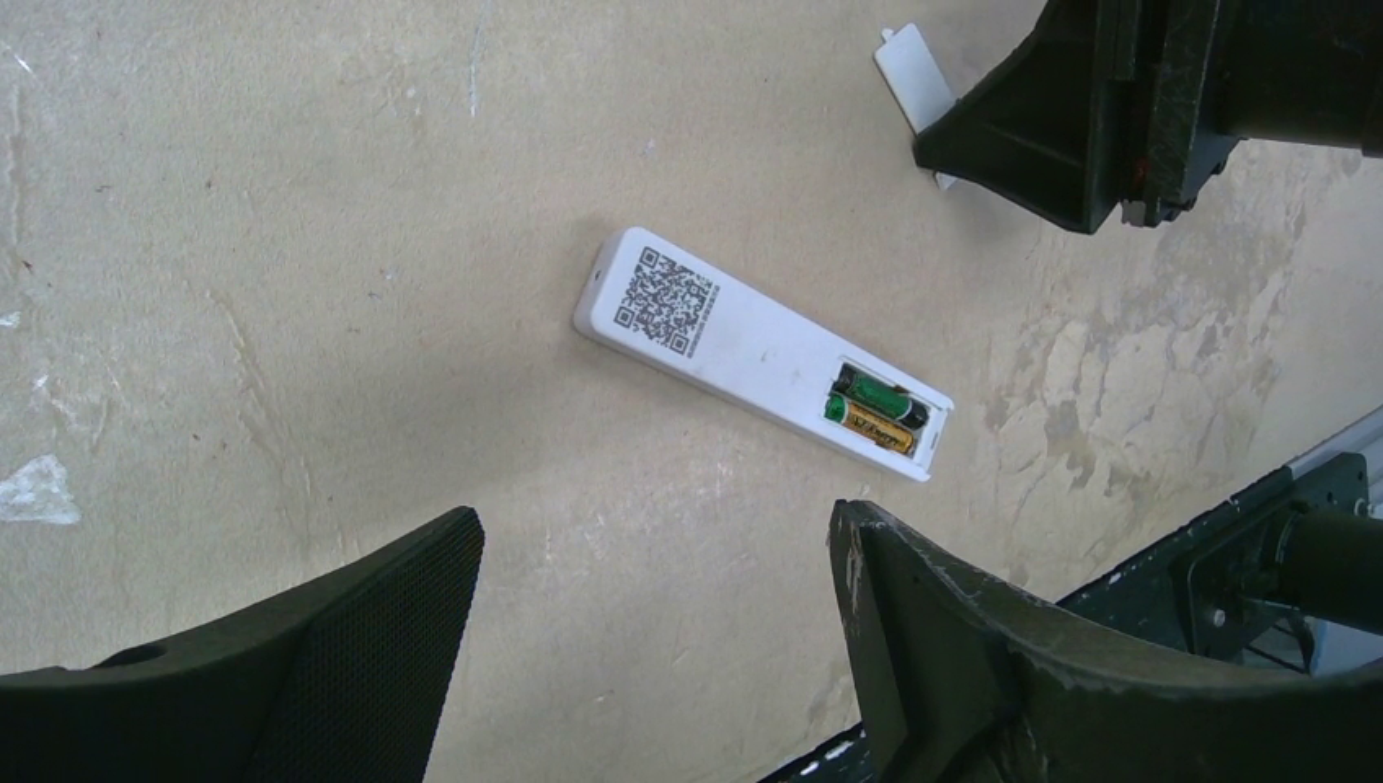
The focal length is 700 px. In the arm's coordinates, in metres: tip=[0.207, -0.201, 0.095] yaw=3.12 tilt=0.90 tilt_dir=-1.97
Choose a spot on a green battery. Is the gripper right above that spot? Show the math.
Green battery: at (866, 390)
Going straight down, the gripper lands at: (561, 467)
Offset right in the picture ≈ 0.106 m
Offset up in the picture ≈ 0.025 m
Picture right, in the arm's axes = (cos(yaw), sin(yaw)) = (cos(3.12), sin(3.12)) = (-1.000, 0.022)
Picture up, in the arm's axes = (-sin(yaw), cos(yaw)) = (-0.022, -1.000)
Move = offset right × picture right + offset up × picture up = 0.106 × (-1.000, 0.022) + 0.025 × (-0.022, -1.000) = (-0.107, -0.023) m
Goal = tip + move = (0.207, -0.201) + (-0.107, -0.023) = (0.100, -0.224) m
Distance to move = √((-0.107)² + (-0.023)²) = 0.109 m
Lined up (within 0.02 m)? 0.109 ≥ 0.02, so no
